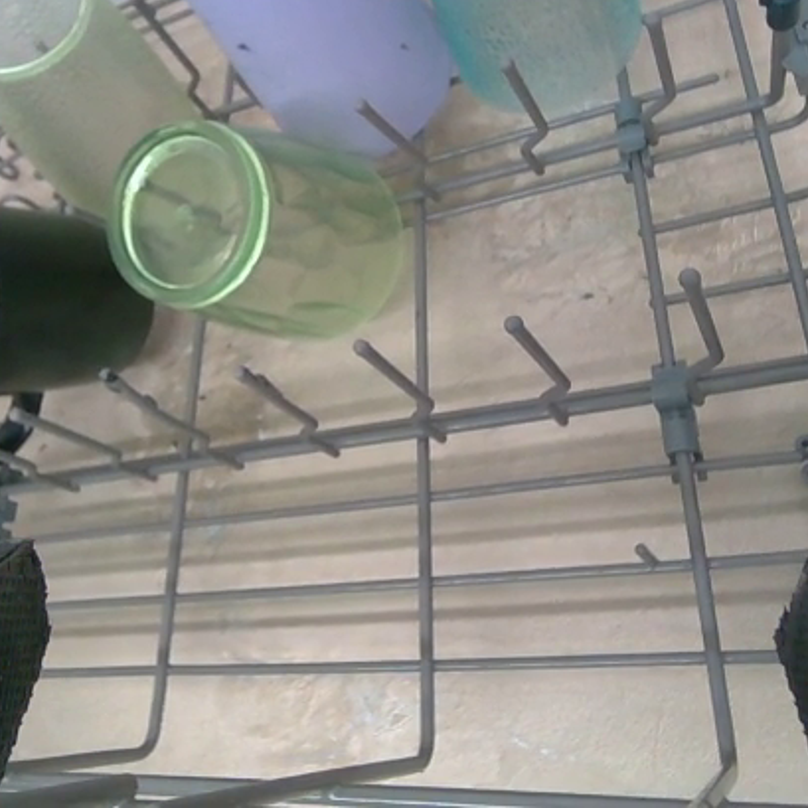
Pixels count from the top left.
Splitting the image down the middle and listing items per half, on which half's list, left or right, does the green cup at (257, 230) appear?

left

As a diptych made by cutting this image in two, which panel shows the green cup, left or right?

left

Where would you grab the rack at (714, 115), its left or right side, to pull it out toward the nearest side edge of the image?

right

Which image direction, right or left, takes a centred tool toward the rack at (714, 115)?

right

